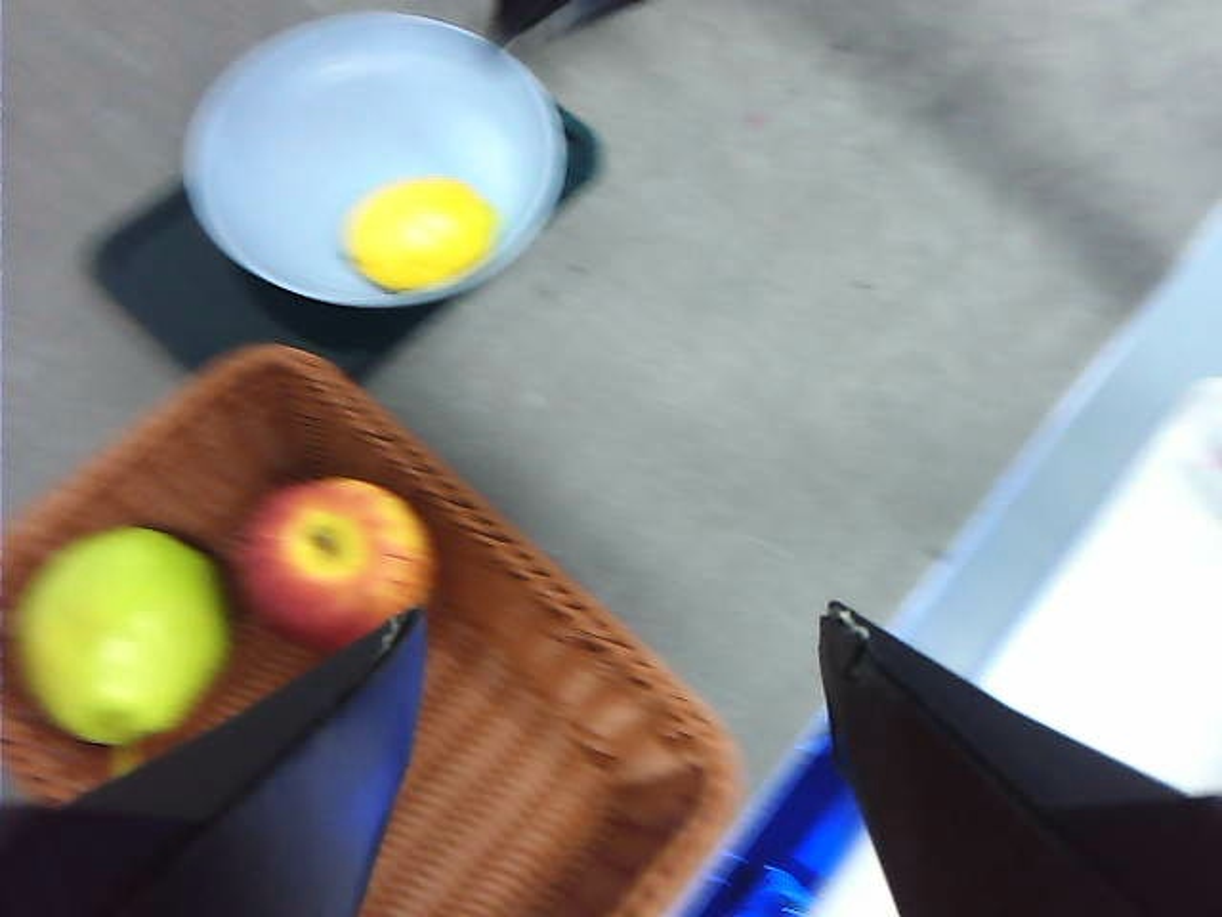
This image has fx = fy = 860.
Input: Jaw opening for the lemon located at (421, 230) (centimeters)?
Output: 5.6 cm
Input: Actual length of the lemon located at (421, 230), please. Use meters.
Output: 0.081 m
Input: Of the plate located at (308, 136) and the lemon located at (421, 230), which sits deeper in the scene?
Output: The plate
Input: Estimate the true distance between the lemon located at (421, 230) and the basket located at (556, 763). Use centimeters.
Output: 26.9 cm
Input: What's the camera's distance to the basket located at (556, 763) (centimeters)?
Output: 38.8 cm
